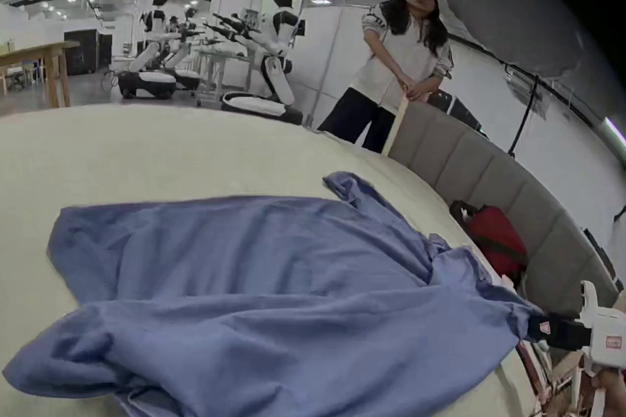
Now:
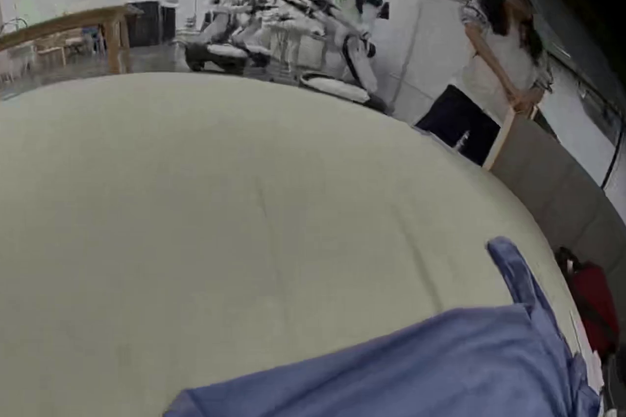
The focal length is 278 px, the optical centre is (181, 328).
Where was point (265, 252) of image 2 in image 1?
[151, 194]
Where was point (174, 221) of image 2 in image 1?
[102, 186]
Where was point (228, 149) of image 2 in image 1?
[138, 151]
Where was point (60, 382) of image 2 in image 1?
[42, 247]
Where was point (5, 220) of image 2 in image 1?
out of view
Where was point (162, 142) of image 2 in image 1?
[95, 150]
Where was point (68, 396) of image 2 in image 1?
[47, 251]
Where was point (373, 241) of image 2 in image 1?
[225, 187]
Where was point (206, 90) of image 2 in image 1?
[130, 114]
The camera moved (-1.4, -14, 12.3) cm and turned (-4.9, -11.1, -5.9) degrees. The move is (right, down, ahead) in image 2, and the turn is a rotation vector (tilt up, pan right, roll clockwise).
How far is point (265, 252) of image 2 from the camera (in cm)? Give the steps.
Match in image 1: (151, 194)
Lens distortion: too large to triangulate
Estimated depth ~ 18.0 cm
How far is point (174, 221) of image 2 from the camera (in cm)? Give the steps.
Match in image 1: (102, 186)
Lens distortion: too large to triangulate
Estimated depth ~ 19.6 cm
